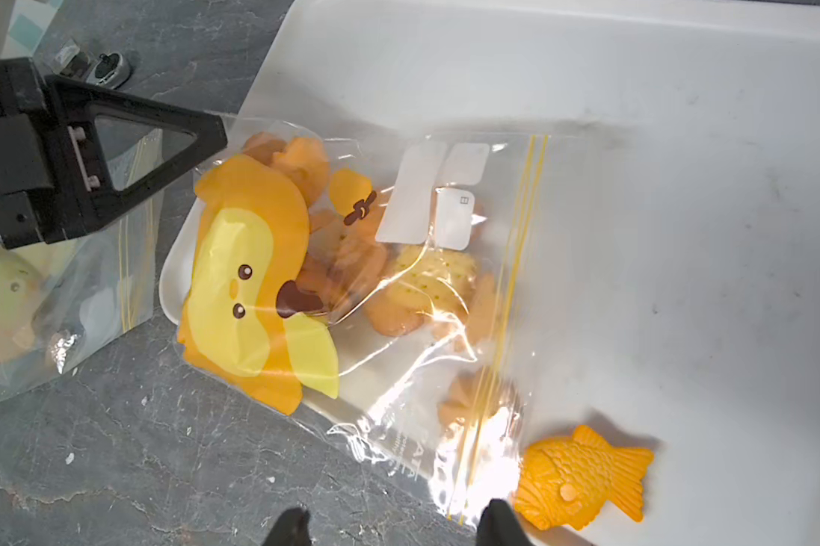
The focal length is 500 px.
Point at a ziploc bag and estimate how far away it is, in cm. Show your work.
Position in the image: (380, 305)
Endpoints: (189, 288), (569, 332)
Size in the image = √((569 - 189)² + (332 - 288)²) = 383 px
True size ≈ 19.5 cm
Depth = focal length · true size / size in the image = 500 · 19.5 / 383 = 25.5 cm
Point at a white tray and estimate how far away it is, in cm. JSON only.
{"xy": [774, 112], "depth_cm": 24.9}
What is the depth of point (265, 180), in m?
0.26
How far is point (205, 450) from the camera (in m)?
0.32
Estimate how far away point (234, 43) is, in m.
0.43
